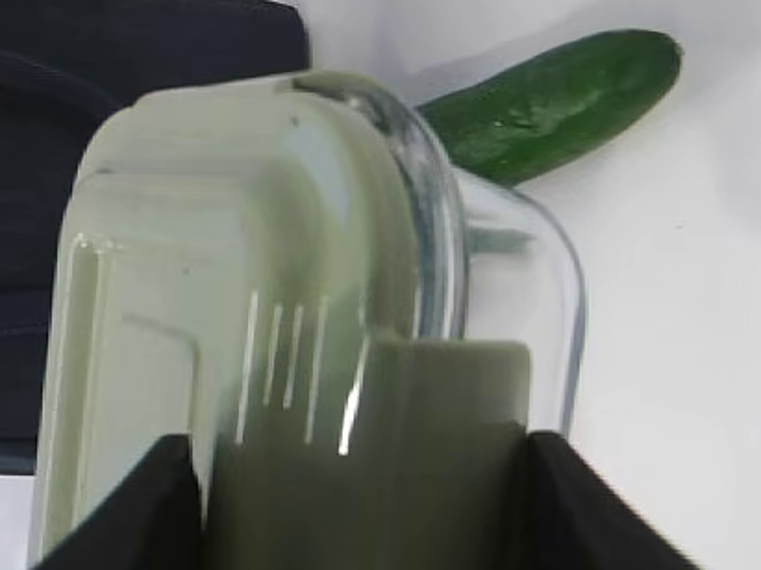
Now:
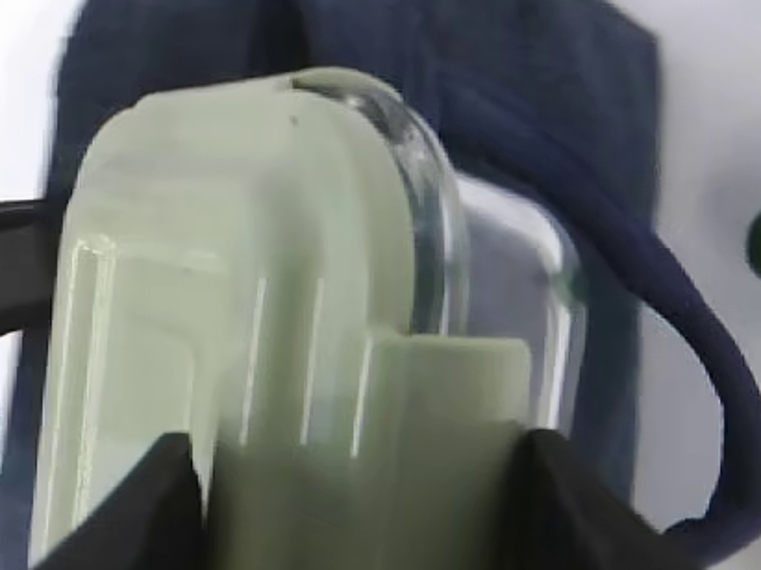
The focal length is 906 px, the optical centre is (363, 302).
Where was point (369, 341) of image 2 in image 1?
moved
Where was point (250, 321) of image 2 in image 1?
moved
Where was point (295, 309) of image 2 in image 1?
moved
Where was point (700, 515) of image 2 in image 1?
hidden
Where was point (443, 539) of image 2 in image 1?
moved
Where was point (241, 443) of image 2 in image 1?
moved
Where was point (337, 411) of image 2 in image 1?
moved
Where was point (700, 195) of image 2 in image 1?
hidden
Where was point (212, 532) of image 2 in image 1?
on the gripper
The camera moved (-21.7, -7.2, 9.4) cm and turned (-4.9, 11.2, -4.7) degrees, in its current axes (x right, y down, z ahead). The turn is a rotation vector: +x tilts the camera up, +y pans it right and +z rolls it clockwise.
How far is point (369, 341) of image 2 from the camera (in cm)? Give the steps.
Match in image 1: it moved, so can't triangulate
Depth ≈ 10.0 cm
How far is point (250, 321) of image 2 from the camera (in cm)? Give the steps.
Match in image 1: it moved, so can't triangulate
Depth ≈ 11.0 cm
